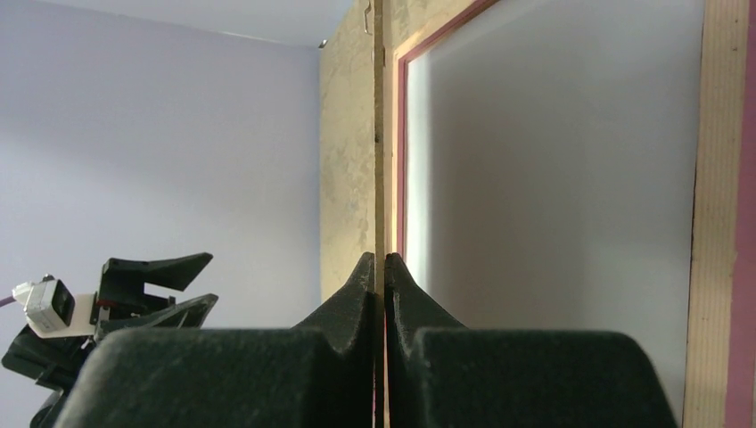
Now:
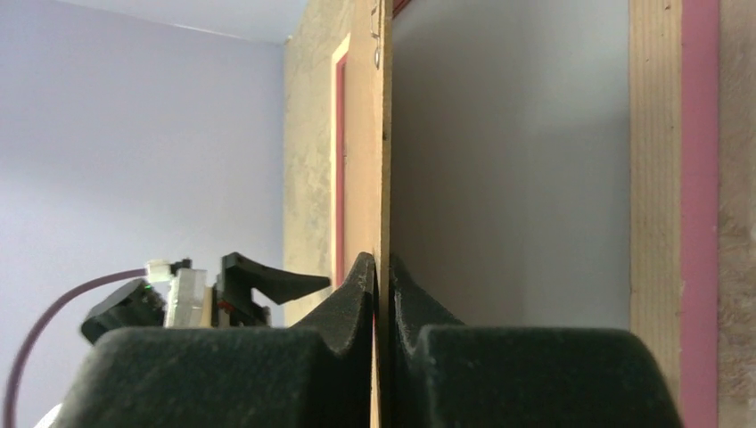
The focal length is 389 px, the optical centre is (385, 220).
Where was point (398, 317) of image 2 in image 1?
on the gripper
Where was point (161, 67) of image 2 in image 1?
[213, 70]
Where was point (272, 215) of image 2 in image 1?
[309, 201]
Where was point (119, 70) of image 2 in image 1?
[177, 74]
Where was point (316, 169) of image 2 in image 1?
[355, 160]
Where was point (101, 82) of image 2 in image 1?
[163, 85]
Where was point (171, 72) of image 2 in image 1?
[221, 75]
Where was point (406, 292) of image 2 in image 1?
on the gripper
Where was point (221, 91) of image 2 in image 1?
[264, 91]
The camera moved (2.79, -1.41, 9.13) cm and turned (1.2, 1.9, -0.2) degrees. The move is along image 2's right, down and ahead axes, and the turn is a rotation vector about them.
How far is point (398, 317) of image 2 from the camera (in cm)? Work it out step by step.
Same point in image 1: it moves with the camera, so can't triangulate
Depth by eye ~ 8.4 cm
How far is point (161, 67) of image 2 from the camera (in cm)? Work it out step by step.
Same point in image 1: (213, 70)
Lens distortion: small
Corrected for the turn = (213, 70) rotated by (-1.2, -1.9, 0.2) degrees = (199, 76)
Parallax in x = 199 - 161 = 38 px
Pixels from centre = 199 - 385 = -186 px
Depth = (focal length * move right - pixels from centre * move ahead) / parallax = (389 * 2.79 - (-186) * 9.13) / 38 = (1085.31 - (-1698.18)) / 38 = 2783.49 / 38 = 73.2 cm
